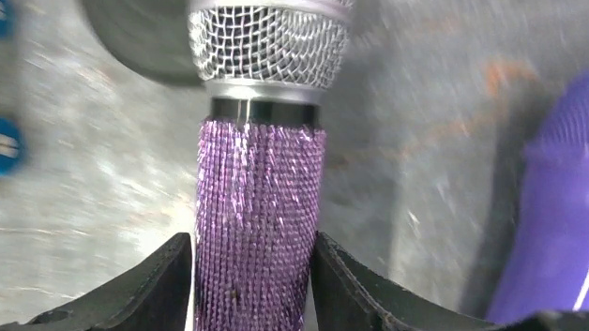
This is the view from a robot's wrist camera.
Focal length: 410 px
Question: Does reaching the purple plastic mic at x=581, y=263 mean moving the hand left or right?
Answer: right

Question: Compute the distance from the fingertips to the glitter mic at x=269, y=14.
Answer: 7.8 centimeters

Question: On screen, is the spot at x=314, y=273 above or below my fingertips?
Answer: below

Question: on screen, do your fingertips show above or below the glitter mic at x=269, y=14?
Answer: below

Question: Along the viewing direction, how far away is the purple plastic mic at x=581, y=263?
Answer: 12.1 centimeters

